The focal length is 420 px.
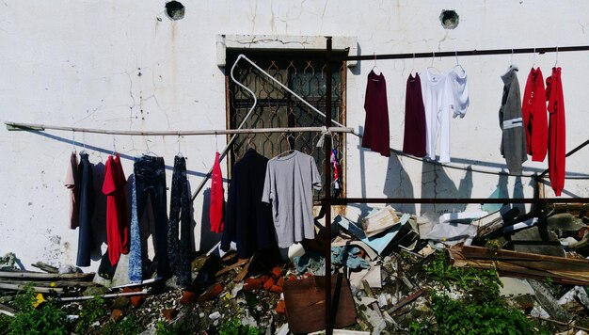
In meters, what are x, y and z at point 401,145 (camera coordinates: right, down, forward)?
(1.41, -0.29, 5.51)

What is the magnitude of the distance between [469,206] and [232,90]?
139 inches

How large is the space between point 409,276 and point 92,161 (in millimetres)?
4033

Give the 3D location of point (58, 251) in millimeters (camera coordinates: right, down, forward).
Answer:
(-2923, 1044, 5191)

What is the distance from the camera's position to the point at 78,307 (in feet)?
15.3

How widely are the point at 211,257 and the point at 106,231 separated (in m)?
1.26

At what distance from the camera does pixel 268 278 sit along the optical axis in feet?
15.8

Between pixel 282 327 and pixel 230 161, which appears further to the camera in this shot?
pixel 230 161

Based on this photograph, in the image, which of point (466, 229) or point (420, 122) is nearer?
point (420, 122)

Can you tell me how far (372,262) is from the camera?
4965 mm

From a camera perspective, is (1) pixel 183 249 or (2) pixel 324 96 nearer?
(1) pixel 183 249

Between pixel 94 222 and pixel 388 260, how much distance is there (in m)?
3.57

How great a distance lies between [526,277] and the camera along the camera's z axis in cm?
466

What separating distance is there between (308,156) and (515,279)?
2.64 m

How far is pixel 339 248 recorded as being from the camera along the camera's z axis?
194 inches

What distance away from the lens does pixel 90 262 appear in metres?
5.09

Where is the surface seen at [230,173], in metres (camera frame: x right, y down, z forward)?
(-0.81, 0.08, 5.37)

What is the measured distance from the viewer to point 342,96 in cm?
545

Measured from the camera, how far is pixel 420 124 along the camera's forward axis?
4.30 metres

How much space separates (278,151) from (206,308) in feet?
7.02

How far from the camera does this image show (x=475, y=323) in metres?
3.96
